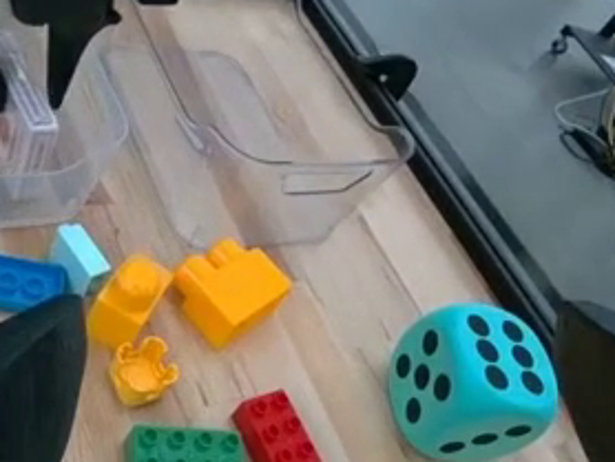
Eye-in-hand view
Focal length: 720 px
What's the orange brick at (235,286)'s width? Answer: 6.8 cm
Say how far the orange brick at (235,286) is from the cyan die at (470,365). Answer: 15.7 cm
Find which of the green brick at (184,458) and the orange brick at (235,286) lies farther from the camera. Answer: the orange brick
